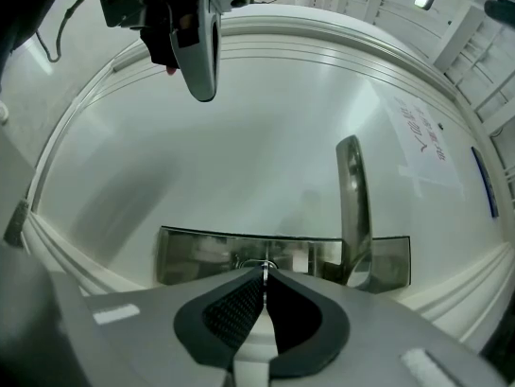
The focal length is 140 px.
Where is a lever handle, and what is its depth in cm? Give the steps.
Location: (351, 202)
Edges: (341, 208), (369, 207)
Apparent size = √((369 - 341)² + (208 - 207)²) = 28 px
Physical size ≈ 2.1 cm
Distance = focal length · physical size / apparent size = 140 · 2.1 / 28 = 10.5 cm
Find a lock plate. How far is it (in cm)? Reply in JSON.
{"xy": [194, 255], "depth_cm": 14.3}
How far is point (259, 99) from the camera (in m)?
0.226
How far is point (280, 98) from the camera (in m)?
0.228
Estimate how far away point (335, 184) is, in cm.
17.9
